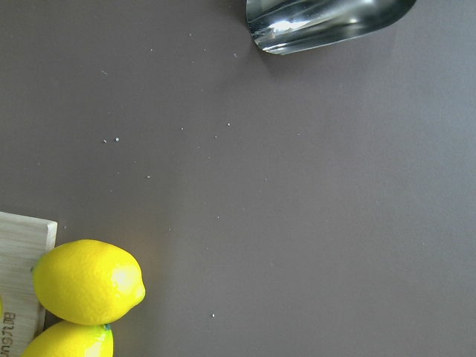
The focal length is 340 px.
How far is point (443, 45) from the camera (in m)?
0.325
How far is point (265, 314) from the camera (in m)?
0.336
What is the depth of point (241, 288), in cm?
33.4
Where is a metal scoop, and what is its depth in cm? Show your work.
Pixel: (288, 26)
Edge pixels: (249, 27), (384, 27)
Size in the image = 384 - 249 = 135 px
Physical size ≈ 11.5 cm
Depth = focal length * physical size / size in the image = 340 * 11.5 / 135 = 29.0 cm
